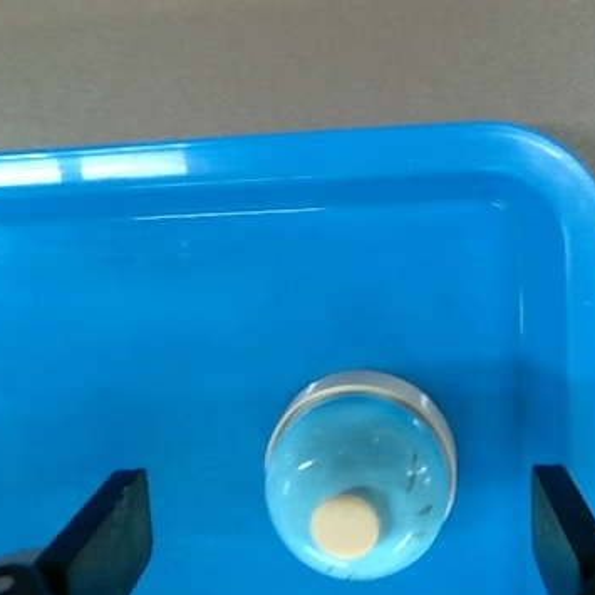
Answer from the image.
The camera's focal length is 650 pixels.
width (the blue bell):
0.060 m.
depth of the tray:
0.182 m.
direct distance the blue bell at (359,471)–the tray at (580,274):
0.086 m.
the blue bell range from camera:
0.189 m.
